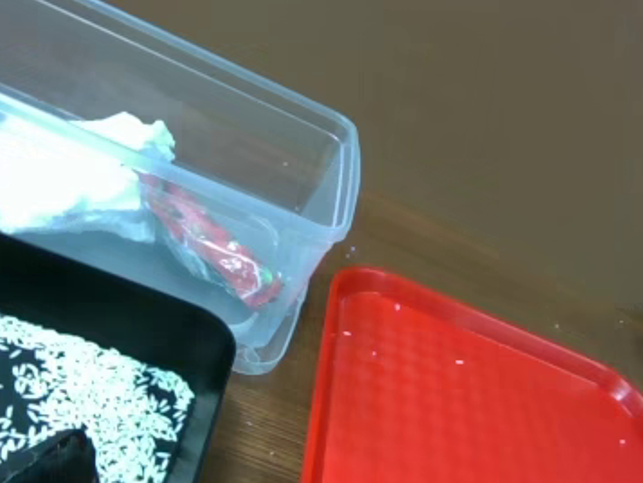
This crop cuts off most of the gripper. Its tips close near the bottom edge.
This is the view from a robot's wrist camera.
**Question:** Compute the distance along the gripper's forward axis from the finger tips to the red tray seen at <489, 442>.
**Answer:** 22cm.

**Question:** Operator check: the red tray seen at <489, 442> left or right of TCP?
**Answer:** Right.

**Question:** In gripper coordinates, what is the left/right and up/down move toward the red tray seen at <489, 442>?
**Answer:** Right by 7cm, down by 21cm.

